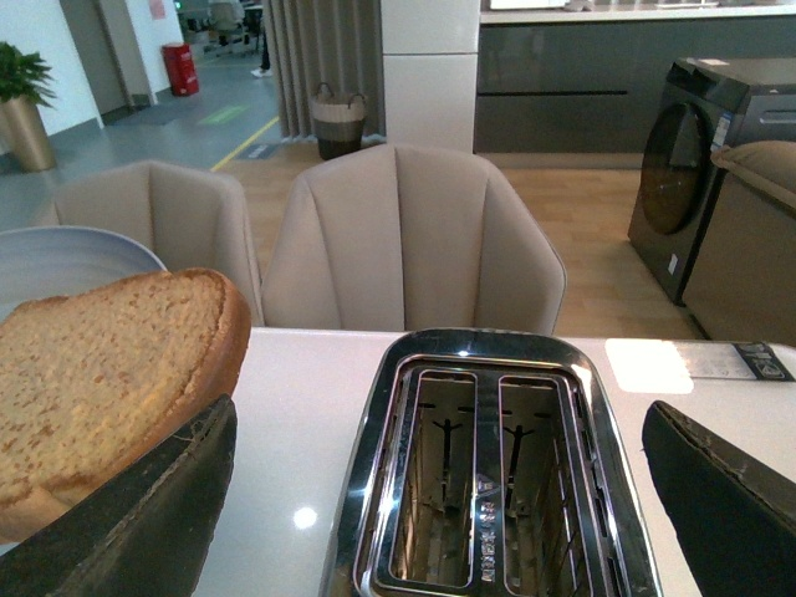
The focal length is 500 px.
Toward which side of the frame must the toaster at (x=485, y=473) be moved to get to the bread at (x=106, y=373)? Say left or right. Left.
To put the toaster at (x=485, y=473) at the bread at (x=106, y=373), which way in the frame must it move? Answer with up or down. Up.
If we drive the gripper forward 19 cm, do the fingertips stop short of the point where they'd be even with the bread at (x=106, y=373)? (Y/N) N.
